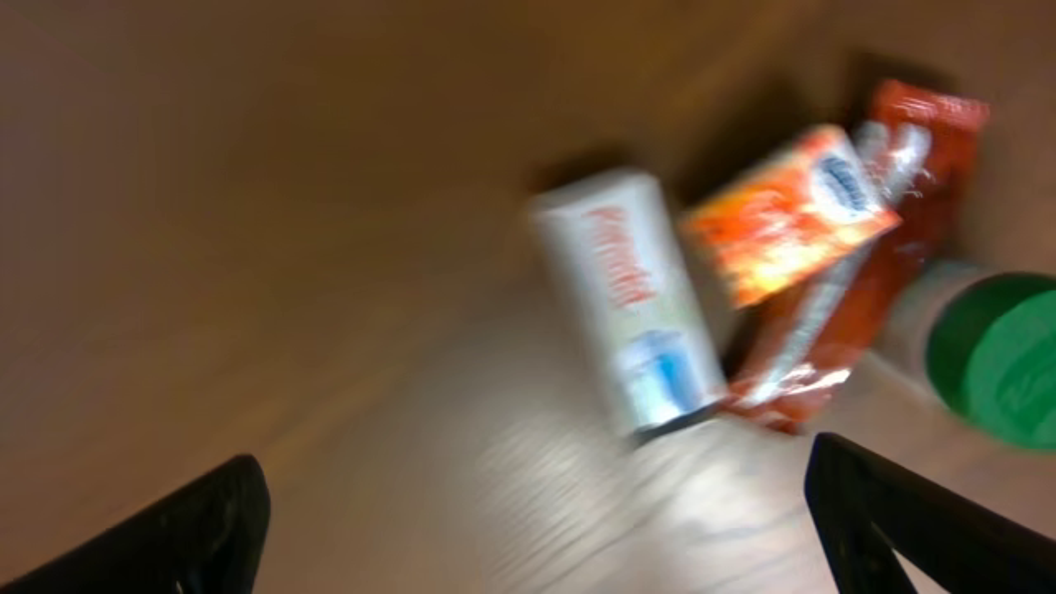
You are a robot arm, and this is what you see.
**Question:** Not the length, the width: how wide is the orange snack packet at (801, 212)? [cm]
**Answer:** About 6.8 centimetres.

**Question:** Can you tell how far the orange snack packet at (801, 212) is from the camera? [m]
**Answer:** About 0.215 metres.

